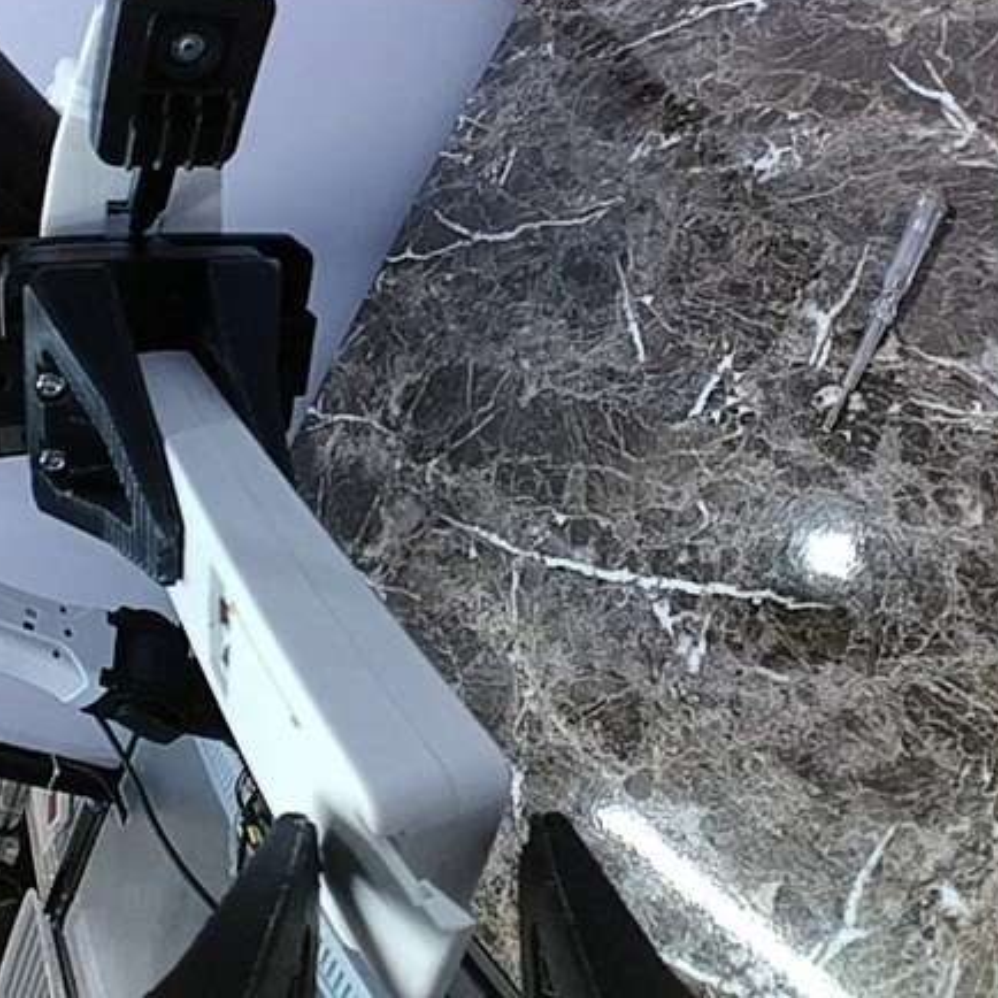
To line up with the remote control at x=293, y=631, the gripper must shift left.
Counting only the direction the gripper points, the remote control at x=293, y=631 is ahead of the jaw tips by 2.2cm.
